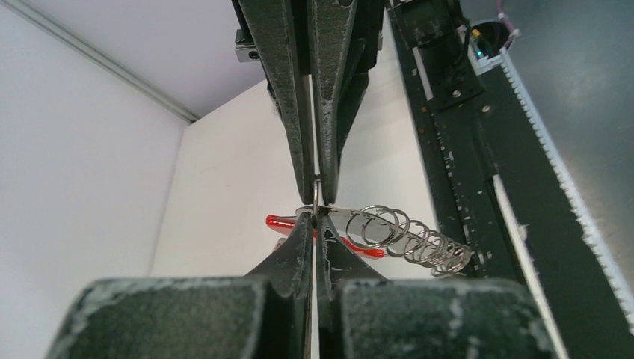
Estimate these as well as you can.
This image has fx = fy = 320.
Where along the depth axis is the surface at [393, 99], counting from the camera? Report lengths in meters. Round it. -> About 0.59 m.
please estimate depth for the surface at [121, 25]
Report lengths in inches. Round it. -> About 31 in.
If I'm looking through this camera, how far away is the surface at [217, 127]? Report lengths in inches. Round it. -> About 36 in.
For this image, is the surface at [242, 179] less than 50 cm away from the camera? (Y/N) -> N.
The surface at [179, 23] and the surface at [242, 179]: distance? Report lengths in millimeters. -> About 424 mm.
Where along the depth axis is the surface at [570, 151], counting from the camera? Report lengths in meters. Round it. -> About 0.38 m.
